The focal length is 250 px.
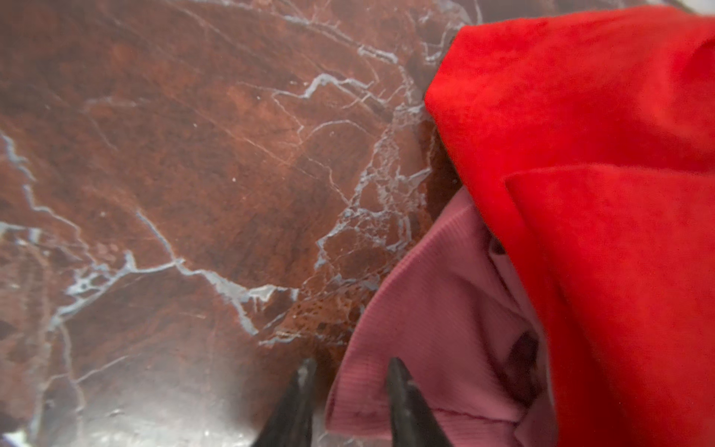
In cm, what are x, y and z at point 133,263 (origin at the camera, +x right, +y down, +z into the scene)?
(-7.8, 1.3, 9.1)

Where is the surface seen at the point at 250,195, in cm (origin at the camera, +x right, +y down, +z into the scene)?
(-3.9, -1.1, 10.0)

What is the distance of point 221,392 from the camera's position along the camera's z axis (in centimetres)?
9.5

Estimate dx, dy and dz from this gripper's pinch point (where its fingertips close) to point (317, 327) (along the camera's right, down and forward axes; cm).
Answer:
(-1.1, -1.2, 0.8)

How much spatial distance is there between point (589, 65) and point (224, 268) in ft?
0.482

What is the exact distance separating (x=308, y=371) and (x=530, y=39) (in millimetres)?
149

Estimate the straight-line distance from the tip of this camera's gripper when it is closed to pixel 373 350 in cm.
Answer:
1.2

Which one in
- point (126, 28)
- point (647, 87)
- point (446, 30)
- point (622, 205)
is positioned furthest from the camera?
point (446, 30)

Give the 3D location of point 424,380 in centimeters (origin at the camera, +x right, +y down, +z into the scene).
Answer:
(3.1, 5.9, 10.3)

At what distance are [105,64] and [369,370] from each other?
14.5 cm

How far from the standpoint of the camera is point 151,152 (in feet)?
0.308

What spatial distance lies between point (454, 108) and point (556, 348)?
88mm

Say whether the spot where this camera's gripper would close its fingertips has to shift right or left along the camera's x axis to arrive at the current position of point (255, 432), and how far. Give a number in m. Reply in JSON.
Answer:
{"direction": "left", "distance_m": 0.035}

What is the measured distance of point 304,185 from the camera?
10.4cm

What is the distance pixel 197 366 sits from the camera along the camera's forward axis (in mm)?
93

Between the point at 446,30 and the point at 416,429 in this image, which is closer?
the point at 416,429

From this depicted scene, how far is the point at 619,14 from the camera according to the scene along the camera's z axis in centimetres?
9.2

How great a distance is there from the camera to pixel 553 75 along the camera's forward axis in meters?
0.093

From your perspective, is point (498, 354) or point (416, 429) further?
point (498, 354)

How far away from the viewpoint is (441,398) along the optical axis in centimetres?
10.4

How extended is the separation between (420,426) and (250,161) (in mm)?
98

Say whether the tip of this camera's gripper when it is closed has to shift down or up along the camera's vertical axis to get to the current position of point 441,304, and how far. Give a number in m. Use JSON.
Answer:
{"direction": "up", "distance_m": 0.020}

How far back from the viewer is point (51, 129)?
8.8 centimetres

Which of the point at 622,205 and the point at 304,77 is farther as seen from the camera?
the point at 304,77

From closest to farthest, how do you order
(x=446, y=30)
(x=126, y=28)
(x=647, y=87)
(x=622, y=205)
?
1. (x=622, y=205)
2. (x=647, y=87)
3. (x=126, y=28)
4. (x=446, y=30)

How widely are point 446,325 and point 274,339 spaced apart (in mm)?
70

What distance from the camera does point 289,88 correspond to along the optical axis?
105 mm
